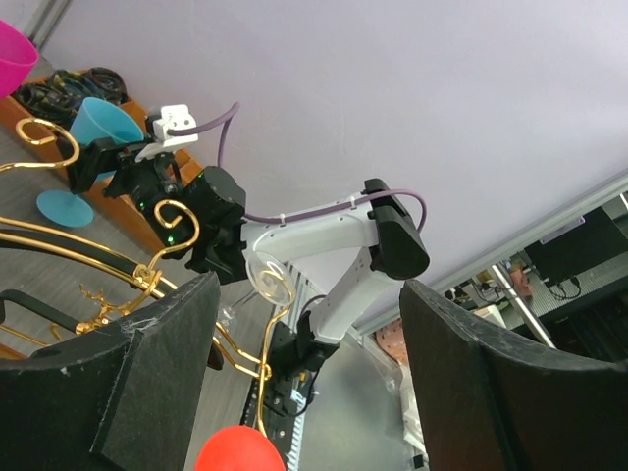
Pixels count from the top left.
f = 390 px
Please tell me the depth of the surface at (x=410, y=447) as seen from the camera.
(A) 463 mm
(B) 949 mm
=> B
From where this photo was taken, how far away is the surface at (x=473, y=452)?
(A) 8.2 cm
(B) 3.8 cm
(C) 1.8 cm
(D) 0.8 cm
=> A
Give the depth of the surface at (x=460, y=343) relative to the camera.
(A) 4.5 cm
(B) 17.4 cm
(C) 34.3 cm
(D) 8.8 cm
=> D
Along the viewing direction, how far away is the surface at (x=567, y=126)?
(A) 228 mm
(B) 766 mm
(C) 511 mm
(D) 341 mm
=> B
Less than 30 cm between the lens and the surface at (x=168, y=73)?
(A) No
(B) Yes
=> A
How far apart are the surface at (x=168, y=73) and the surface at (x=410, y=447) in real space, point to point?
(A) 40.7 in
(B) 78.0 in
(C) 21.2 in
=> A
